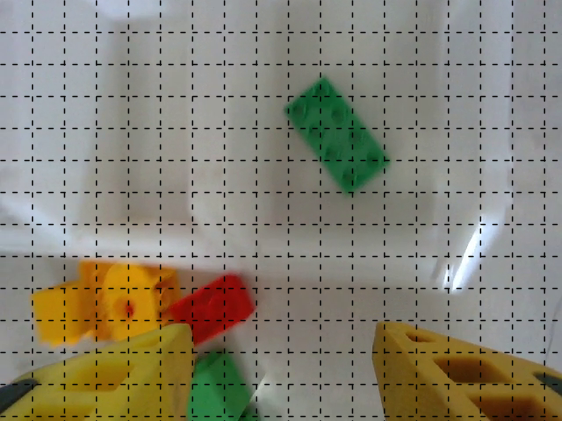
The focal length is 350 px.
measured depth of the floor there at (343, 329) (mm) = 224
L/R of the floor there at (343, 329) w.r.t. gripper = right
